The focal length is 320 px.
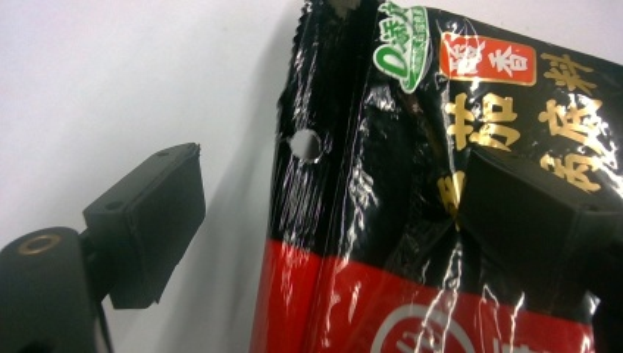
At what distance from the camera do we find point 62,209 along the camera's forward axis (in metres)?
0.12

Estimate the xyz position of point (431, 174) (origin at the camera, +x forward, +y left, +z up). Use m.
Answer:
(0.100, -0.037, 0.001)

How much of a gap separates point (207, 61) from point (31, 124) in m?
0.07

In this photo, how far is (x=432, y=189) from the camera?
0.325 ft

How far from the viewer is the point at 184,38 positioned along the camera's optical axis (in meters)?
0.15

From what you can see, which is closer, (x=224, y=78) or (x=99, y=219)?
(x=99, y=219)

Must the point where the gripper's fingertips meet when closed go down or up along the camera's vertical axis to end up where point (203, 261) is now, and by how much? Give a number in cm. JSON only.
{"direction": "down", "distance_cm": 3.7}

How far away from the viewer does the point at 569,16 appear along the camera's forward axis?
0.574ft

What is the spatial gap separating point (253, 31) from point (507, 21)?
13.3 cm

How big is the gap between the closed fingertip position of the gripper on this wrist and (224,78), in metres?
0.07

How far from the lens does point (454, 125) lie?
102mm

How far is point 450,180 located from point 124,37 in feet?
0.50

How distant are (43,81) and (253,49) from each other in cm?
9.0

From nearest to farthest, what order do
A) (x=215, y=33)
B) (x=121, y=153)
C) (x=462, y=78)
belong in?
(x=462, y=78) < (x=121, y=153) < (x=215, y=33)

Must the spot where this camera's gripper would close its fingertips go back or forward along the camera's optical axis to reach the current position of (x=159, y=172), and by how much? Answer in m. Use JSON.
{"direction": "back", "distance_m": 0.028}

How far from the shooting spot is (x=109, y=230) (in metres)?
0.07

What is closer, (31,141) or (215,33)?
(31,141)

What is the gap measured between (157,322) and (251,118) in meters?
0.09

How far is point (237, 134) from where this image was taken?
0.14m

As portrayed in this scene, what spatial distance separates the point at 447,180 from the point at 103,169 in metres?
0.13

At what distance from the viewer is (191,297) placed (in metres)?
0.12

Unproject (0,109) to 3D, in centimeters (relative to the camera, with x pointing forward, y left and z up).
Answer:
(12.7, 12.5, 2.7)

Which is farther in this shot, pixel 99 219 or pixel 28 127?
pixel 28 127

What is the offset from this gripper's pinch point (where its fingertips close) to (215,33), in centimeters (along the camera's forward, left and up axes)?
(4.7, 5.2, 6.5)

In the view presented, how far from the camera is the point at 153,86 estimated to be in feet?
0.46

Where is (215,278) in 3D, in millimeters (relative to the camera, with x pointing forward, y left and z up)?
(120, 36, -38)

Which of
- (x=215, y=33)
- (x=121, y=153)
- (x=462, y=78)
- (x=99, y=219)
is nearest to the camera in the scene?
(x=99, y=219)
